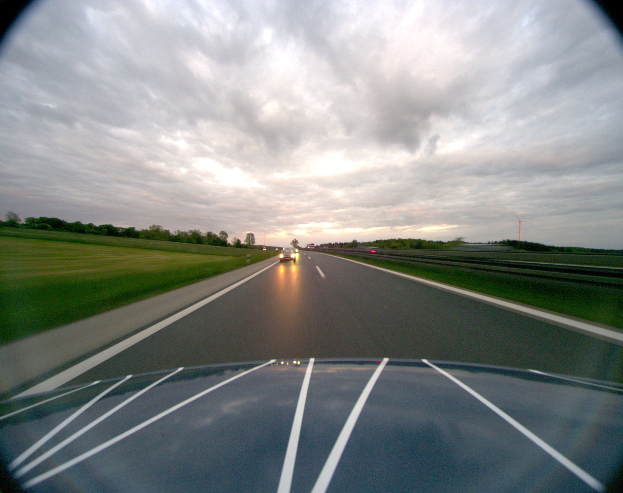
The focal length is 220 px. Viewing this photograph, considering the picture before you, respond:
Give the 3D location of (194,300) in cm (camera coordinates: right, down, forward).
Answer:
(-395, 172, 731)

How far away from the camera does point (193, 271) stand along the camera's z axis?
13.1 meters

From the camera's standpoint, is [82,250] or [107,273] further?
[82,250]

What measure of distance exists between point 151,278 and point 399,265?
13826 mm

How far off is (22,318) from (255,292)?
5405 millimetres

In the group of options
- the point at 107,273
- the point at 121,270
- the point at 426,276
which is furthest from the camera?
the point at 121,270

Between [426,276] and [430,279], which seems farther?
[426,276]

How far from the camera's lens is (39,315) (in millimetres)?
5144

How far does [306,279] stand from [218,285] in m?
4.20

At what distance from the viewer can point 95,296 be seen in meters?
6.93

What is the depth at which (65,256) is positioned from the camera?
64.0 ft

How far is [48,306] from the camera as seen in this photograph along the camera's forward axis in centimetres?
554

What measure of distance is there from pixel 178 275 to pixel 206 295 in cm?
554

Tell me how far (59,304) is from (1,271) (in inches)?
450

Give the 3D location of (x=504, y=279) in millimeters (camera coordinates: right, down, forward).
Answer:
(5456, 870, 6235)

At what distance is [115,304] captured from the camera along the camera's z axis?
21.6ft

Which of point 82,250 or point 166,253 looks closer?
point 82,250

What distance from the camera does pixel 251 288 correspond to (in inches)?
356

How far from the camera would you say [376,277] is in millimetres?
10911

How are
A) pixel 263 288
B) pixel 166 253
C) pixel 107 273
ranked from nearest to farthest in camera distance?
pixel 263 288, pixel 107 273, pixel 166 253

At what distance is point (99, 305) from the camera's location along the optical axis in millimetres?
6178

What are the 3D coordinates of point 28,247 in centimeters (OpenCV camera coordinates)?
(-3096, -21, 2387)

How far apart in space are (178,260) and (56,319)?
22.5 m
